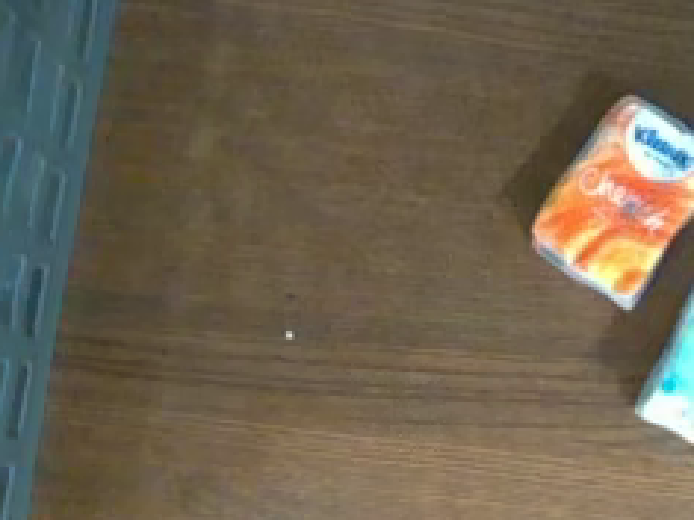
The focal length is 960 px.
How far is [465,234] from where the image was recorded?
0.41 metres

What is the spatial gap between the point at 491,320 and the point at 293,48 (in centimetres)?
15.1

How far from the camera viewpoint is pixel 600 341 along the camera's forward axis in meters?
0.40

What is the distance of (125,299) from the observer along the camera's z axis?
43.3 centimetres

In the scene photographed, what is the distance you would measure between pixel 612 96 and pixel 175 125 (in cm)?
19.3

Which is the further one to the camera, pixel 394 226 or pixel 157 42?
pixel 157 42

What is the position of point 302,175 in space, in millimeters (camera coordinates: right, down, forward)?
(-17, -37, 430)

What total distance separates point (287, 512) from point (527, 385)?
0.362 ft

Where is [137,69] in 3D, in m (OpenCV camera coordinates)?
(-0.090, -0.085, 0.452)

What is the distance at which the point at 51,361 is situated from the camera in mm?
432

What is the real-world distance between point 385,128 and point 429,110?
0.02 metres

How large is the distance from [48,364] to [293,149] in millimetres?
135

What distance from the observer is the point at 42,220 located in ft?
1.31

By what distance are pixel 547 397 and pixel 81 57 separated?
0.781 feet

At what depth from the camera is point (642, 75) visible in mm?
413

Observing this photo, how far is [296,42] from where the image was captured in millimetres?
442

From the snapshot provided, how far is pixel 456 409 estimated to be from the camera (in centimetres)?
40.1

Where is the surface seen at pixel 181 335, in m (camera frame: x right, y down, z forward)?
(-0.067, 0.031, 0.426)

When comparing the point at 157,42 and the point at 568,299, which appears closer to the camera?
the point at 568,299

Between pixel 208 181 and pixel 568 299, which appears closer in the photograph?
pixel 568 299

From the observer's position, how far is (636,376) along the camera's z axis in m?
0.39
